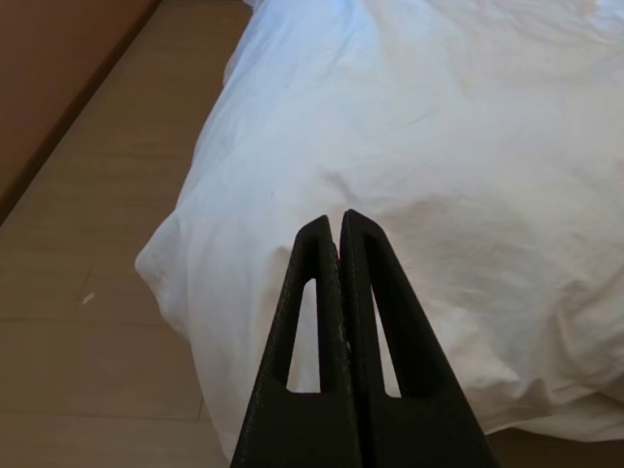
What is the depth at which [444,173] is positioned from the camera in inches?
15.79

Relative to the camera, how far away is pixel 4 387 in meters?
0.87

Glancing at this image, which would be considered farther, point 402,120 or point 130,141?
point 130,141

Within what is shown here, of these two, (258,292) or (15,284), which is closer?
(258,292)

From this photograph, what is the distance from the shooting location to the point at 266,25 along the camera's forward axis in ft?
2.25

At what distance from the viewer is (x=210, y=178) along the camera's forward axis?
0.52 m

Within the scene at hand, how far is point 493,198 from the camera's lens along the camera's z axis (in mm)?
392

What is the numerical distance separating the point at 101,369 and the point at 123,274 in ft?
0.77

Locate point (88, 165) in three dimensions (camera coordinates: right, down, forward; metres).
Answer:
(-0.591, -0.181, 1.380)

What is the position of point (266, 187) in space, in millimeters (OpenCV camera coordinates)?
(-39, -39, 443)

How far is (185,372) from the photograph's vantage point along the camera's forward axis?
0.91 metres

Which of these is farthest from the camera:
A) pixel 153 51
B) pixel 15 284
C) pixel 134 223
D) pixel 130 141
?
pixel 153 51

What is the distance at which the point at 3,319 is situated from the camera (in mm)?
979

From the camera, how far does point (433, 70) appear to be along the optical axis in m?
0.46

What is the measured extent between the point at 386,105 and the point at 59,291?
85.4 cm

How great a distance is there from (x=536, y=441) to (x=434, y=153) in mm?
623

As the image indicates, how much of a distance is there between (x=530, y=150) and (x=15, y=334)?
93.8 centimetres

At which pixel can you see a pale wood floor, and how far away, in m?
[78,296], 1.029 m
